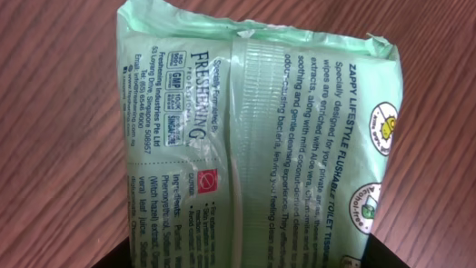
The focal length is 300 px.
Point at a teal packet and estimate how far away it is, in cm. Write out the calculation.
Pixel: (260, 103)
Endpoints: (125, 139), (391, 139)
Size in pixels = 391 - 125 = 266 px
Real size ≈ 6.2 cm
Depth = focal length × real size / size in pixels = 300 × 6.2 / 266 = 7.0 cm
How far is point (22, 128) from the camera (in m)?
0.173
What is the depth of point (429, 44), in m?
0.211
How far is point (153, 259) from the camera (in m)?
0.067
